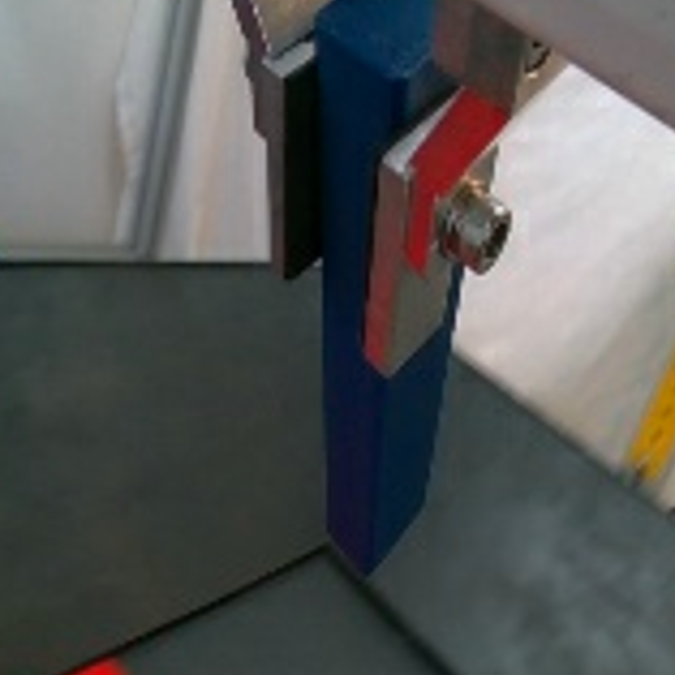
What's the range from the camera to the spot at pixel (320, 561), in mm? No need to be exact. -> 628
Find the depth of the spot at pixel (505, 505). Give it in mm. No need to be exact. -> 618
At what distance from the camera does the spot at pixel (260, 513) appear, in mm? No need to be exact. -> 576
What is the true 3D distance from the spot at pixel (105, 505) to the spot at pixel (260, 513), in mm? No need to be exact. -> 150
